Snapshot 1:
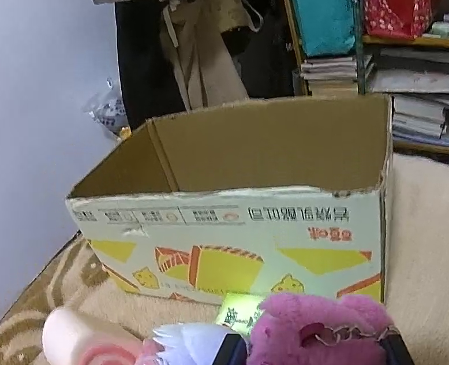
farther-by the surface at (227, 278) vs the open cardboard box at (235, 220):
3.9 centimetres.
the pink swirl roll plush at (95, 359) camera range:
20.4 centimetres.
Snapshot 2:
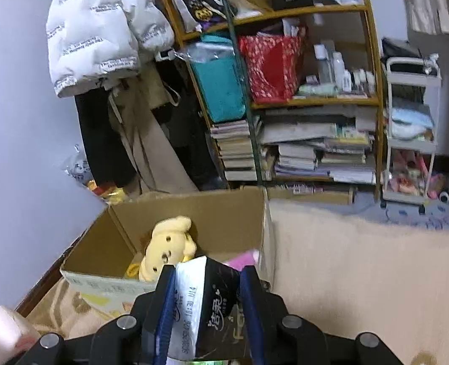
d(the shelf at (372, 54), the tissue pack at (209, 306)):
93.8 centimetres.
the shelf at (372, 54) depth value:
70.6 centimetres.
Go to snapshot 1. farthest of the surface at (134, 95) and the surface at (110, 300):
The surface at (134, 95).
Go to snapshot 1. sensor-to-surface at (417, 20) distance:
74.0 centimetres.
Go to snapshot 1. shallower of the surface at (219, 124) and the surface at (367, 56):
The surface at (219, 124).
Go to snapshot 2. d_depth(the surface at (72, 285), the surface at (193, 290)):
17.2 centimetres.
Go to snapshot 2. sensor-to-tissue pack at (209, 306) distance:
9.5 centimetres.
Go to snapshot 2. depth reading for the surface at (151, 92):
99.7 centimetres.
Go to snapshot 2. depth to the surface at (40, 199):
97.8 centimetres.
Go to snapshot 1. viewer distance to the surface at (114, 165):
33.4 centimetres.
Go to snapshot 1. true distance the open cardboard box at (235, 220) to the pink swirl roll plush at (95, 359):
13.0 centimetres.
